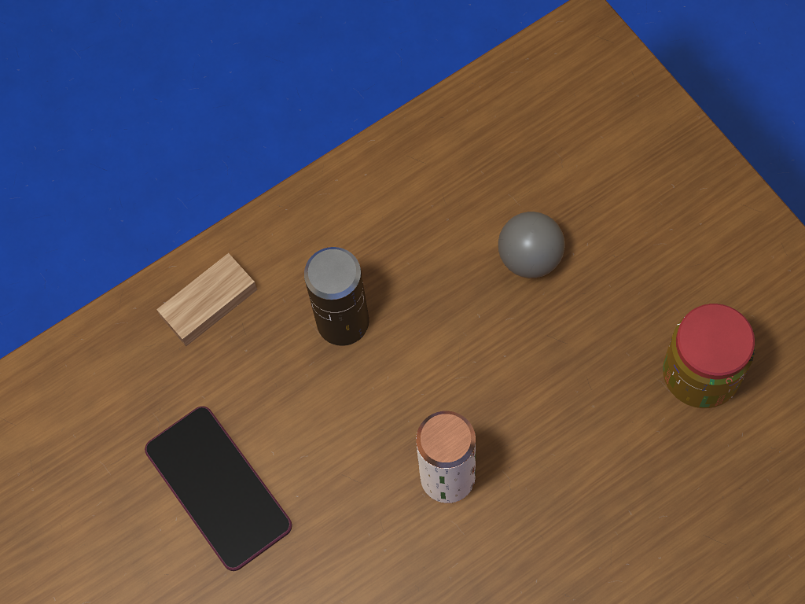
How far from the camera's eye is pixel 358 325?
1.50m

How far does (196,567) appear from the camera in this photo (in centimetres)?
145.8

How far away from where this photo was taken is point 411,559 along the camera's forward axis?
145.3cm

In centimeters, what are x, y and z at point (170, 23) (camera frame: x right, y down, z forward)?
(-36.1, -43.3, 238.4)

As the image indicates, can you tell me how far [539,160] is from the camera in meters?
1.60

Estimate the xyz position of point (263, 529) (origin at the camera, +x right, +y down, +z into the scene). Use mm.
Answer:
(-133, 217, 1461)

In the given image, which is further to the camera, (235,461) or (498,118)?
(498,118)

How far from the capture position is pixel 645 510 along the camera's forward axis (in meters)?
1.46

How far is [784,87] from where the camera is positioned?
229.8 cm

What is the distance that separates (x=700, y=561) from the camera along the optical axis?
1441mm

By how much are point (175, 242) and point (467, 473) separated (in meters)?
0.97

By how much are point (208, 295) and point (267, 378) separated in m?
0.10

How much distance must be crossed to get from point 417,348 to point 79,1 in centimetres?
114.4

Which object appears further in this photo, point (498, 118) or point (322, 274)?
point (498, 118)

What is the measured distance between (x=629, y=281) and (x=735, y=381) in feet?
0.57

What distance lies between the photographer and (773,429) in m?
1.49
